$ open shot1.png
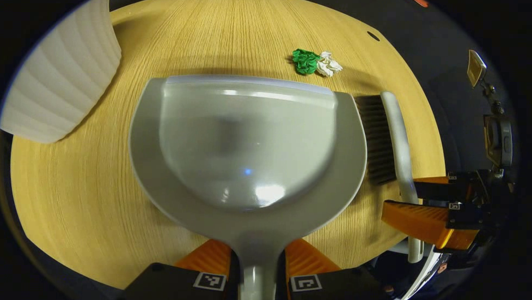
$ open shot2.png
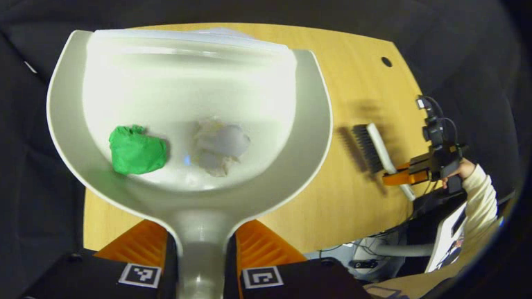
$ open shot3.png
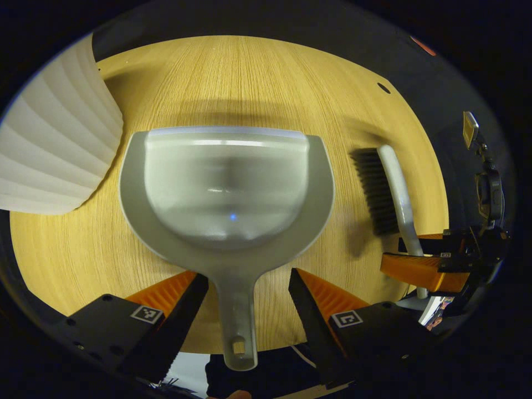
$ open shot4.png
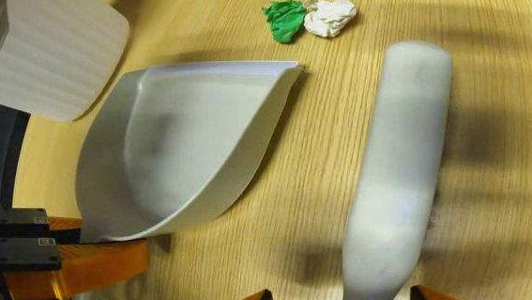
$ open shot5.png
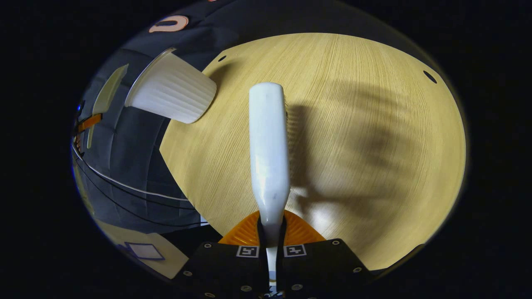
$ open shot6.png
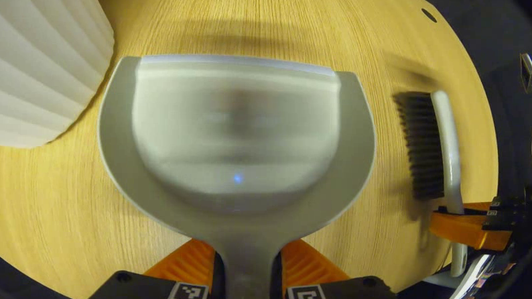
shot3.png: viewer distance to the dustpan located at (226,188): 158 mm.
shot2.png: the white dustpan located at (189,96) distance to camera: 146 mm.
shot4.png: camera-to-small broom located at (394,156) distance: 113 mm.
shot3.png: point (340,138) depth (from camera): 235 mm.
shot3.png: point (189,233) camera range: 144 mm.
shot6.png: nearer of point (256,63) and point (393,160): Point (256,63).
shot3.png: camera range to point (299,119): 224 mm.
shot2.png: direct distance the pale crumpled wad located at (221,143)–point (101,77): 109 mm.
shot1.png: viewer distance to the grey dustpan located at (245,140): 161 mm.
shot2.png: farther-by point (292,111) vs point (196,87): 36 mm.
